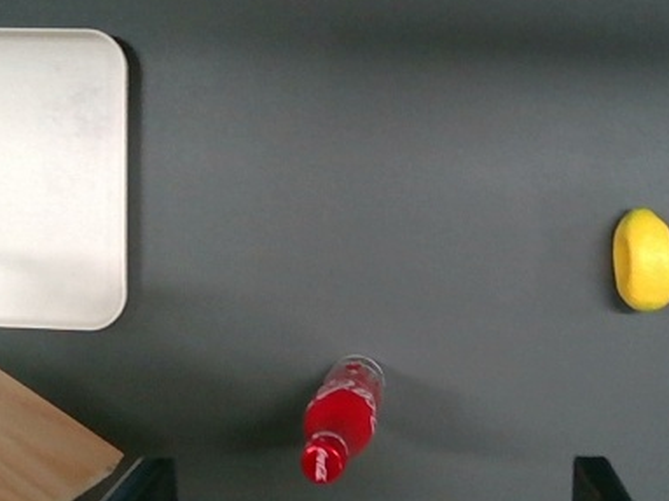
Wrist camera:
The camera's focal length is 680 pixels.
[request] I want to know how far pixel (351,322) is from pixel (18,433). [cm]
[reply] Just about 27.8 centimeters.
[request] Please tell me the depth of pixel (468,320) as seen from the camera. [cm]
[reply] 59.9 centimeters, roughly.
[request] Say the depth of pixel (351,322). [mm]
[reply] Somewhere near 614 millimeters.
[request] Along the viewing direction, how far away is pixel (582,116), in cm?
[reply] The camera is 57.2 centimeters from pixel (582,116).
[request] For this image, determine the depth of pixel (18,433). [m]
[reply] It's about 0.441 meters away.
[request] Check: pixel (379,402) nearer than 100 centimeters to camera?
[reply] yes
